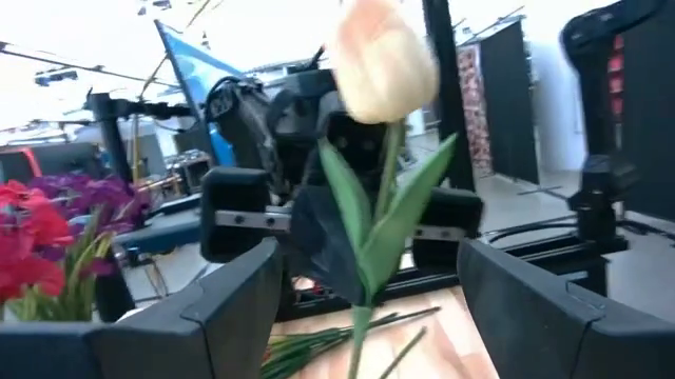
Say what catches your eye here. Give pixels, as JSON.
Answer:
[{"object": "cream-yellow tulip", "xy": [385, 58]}]

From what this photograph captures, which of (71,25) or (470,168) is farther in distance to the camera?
(71,25)

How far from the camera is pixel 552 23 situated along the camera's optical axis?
3.550 meters

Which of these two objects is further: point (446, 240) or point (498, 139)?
point (498, 139)

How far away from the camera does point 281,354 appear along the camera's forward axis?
0.496 m

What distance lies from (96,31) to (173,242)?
12.288 feet

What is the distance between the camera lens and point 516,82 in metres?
3.767

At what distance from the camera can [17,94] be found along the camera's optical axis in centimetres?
411.7

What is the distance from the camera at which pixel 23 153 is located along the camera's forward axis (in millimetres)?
4195

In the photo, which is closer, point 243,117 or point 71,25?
point 243,117

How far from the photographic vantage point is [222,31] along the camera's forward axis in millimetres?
3940

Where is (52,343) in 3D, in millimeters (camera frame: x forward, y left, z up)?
(35, 30, -16)

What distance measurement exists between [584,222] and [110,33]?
4522 mm

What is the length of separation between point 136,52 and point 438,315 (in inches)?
177.39

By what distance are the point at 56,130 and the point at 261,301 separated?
5.558 m

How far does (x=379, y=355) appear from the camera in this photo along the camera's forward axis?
0.484 m

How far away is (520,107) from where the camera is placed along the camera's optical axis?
149.48 inches

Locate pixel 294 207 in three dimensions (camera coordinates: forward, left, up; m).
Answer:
(0.207, 0.028, -0.009)
